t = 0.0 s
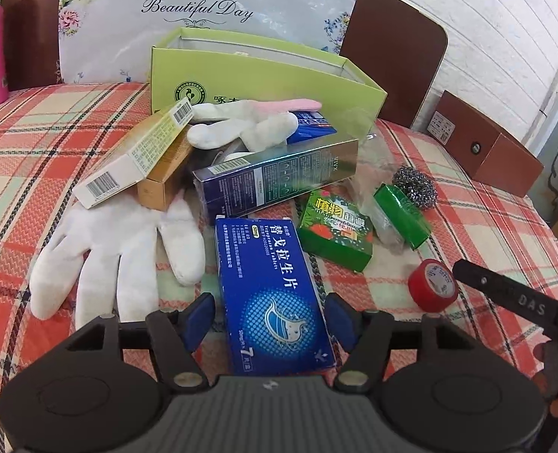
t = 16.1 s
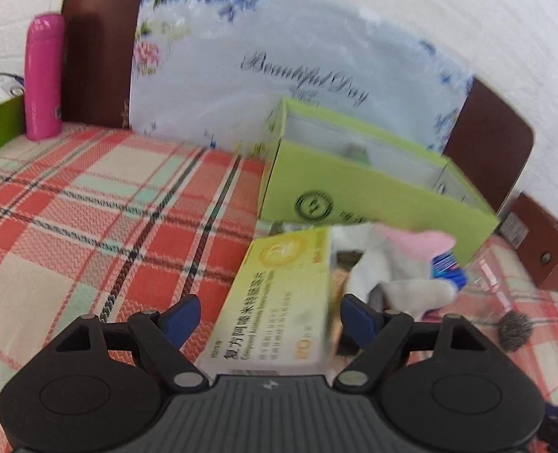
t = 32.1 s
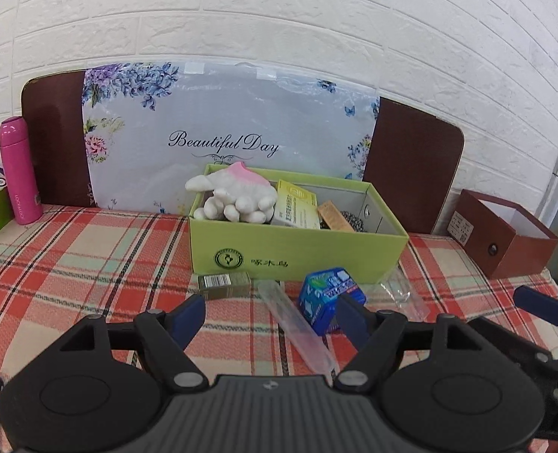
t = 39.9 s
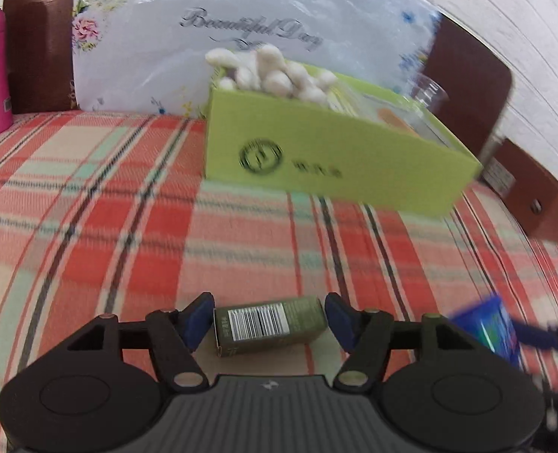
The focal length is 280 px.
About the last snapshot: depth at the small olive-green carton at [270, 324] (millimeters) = 137
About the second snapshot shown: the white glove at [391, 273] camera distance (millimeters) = 221
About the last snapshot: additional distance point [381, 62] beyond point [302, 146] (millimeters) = 90
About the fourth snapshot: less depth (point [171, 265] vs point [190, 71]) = point [171, 265]
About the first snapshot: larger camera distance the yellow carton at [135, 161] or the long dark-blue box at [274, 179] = long dark-blue box
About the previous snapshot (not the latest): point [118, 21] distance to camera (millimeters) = 298
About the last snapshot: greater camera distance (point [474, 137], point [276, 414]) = point [474, 137]
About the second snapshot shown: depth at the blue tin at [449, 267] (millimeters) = 219
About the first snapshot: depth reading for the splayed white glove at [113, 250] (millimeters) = 157
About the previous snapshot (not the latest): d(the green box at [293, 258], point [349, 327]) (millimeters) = 222
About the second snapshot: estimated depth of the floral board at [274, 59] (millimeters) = 312
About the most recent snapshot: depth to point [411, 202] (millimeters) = 273
